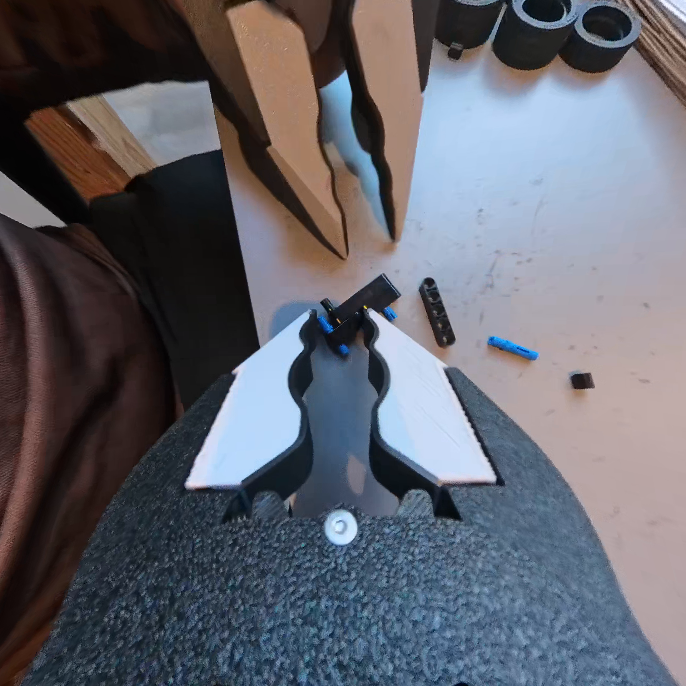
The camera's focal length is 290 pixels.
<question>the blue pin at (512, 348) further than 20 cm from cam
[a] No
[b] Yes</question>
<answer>[a]</answer>
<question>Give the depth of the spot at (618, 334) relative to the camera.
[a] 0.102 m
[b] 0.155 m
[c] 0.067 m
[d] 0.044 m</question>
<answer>[b]</answer>
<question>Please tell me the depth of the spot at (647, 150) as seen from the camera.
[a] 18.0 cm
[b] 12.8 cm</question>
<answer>[a]</answer>
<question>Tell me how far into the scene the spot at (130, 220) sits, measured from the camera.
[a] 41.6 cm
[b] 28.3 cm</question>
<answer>[b]</answer>
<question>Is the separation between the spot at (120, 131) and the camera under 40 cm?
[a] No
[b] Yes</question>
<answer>[a]</answer>
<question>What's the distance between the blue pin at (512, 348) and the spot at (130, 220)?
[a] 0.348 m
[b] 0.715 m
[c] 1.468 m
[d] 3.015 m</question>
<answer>[a]</answer>
